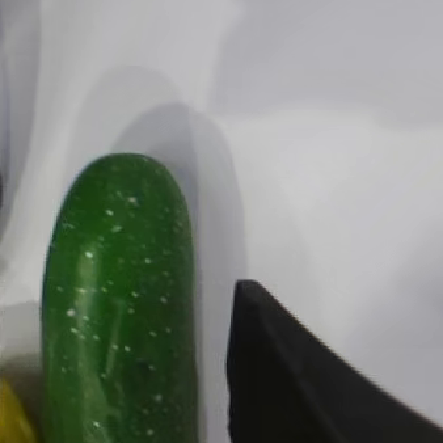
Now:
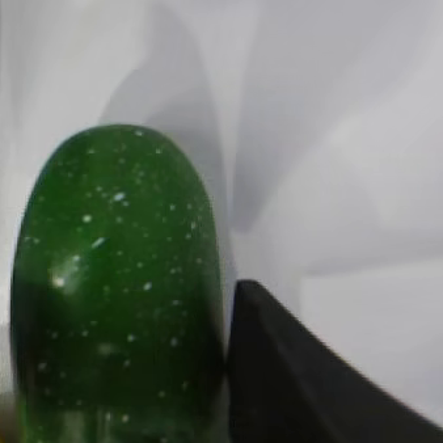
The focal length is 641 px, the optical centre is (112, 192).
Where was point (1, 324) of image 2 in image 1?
[22, 297]
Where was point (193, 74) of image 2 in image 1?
[177, 118]
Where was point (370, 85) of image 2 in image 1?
[299, 132]
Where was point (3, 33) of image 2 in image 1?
[40, 81]
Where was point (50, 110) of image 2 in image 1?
[71, 139]
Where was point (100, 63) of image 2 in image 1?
[111, 107]
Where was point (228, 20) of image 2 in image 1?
[204, 82]
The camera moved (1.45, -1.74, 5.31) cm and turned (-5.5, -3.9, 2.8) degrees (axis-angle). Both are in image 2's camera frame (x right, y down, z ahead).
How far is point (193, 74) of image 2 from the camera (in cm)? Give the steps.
Same point in image 1: (177, 118)
Lens distortion: small
Corrected for the turn = (177, 118) rotated by (5.5, 3.9, -2.8) degrees = (218, 49)
Parallax in x = 218 - 193 = 25 px
Pixels from centre = 218 - 112 = 106 px
Depth = (focal length × move right - pixels from centre × move ahead) / parallax = (641 × 1.45 - 106 × 5.31) / 25 = (929.45 - 562.86) / 25 = 366.59 / 25 = 14.7 cm
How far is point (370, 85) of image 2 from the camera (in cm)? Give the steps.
Same point in image 1: (299, 132)
Lens distortion: small
Corrected for the turn = (299, 132) rotated by (5.5, 3.9, -2.8) degrees = (346, 57)
Parallax in y = 57 - 85 = -28 px
Pixels from centre = 57 - 192 = -135 px
Depth = (focal length × move down - pixels from centre × move ahead) / parallax = (641 × (-1.74) - (-135) × 5.31) / (-28) = (-1115.34 - (-716.85)) / (-28) = -398.49 / (-28) = 14.2 cm
